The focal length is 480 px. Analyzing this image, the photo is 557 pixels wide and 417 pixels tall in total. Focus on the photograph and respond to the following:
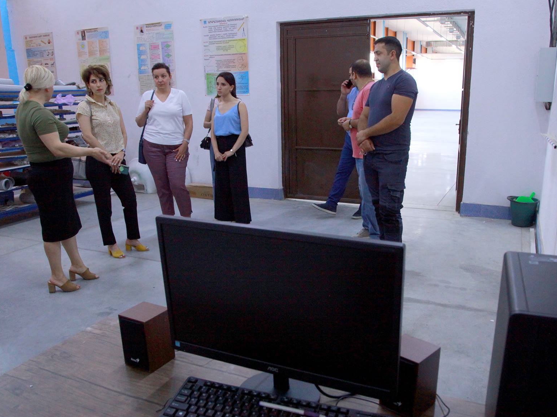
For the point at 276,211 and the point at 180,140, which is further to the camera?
the point at 276,211

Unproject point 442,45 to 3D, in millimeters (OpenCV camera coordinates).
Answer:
(7209, -7181, 20926)

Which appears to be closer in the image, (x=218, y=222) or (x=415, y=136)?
(x=218, y=222)

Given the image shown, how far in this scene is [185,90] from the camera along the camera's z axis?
228 inches

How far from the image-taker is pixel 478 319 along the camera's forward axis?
252cm

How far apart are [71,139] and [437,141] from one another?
8.46 metres

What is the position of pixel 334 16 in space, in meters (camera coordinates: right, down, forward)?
(0.57, -1.94, 4.83)

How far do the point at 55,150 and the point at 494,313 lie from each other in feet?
8.40

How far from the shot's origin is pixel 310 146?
5.31m

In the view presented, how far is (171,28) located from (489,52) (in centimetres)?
354

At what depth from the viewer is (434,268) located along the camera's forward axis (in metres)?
3.27

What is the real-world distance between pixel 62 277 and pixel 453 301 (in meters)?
2.42

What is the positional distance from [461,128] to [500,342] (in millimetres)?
4249

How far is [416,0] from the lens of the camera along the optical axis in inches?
175

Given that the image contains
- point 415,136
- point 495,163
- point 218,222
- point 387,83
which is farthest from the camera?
point 415,136

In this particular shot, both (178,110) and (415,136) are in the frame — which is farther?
(415,136)

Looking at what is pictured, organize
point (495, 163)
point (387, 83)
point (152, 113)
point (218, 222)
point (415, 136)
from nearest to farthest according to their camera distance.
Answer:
point (218, 222), point (387, 83), point (152, 113), point (495, 163), point (415, 136)

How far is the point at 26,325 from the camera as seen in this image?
2.68 meters

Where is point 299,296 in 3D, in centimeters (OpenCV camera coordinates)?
(4, 18, 96)

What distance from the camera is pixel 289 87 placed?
5258 millimetres

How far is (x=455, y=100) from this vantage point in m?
21.4

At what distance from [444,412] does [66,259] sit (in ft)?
11.3

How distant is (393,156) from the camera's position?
9.67 ft
